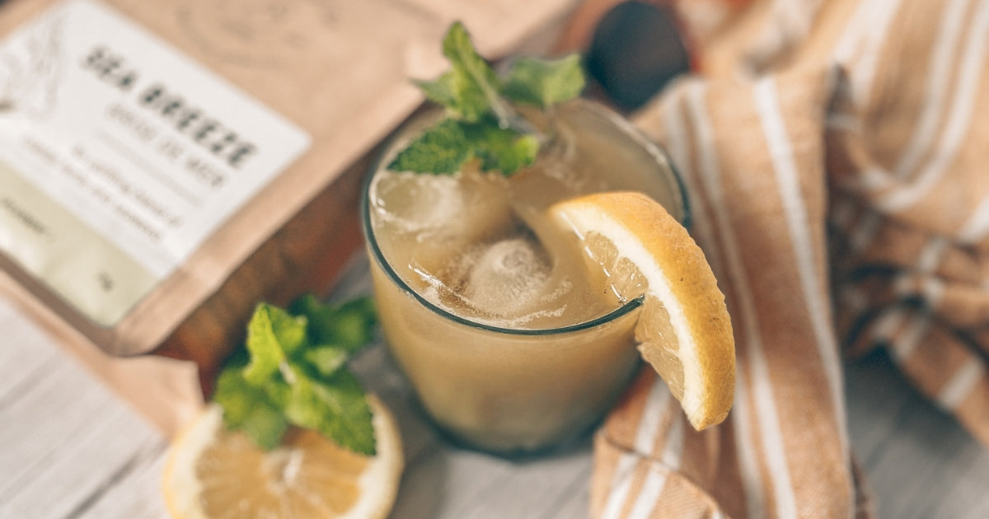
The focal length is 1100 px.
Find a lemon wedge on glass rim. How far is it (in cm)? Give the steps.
Position in the image: (666, 291)
Edges: (602, 194), (728, 409)
Apparent span = √((728 - 602)² + (409 - 194)²) = 249 px
Real span ≈ 5.7 cm
Depth = focal length × real span / apparent span = 1100 × 5.7 / 249 = 25.2 cm
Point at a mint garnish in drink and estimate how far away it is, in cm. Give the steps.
Position in the image: (486, 110)
Edges: (387, 168), (578, 55)
Apparent span = √((578 - 387)² + (168 - 55)²) = 222 px
Real span ≈ 5.8 cm
Depth = focal length × real span / apparent span = 1100 × 5.8 / 222 = 28.7 cm
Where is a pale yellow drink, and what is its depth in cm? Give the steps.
Position in the image: (508, 283)
Edges: (470, 444), (559, 105)
Apparent span = √((559 - 470)² + (444 - 105)²) = 350 px
Real span ≈ 9.0 cm
Depth = focal length × real span / apparent span = 1100 × 9.0 / 350 = 28.3 cm
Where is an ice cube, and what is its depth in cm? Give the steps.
Position in the image: (442, 206)
Edges: (370, 198), (510, 211)
Apparent span = √((510 - 370)² + (211 - 198)²) = 141 px
Real span ≈ 3.7 cm
Depth = focal length × real span / apparent span = 1100 × 3.7 / 141 = 28.9 cm
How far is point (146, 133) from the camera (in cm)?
31.5
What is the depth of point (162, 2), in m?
0.338
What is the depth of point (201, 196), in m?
0.306
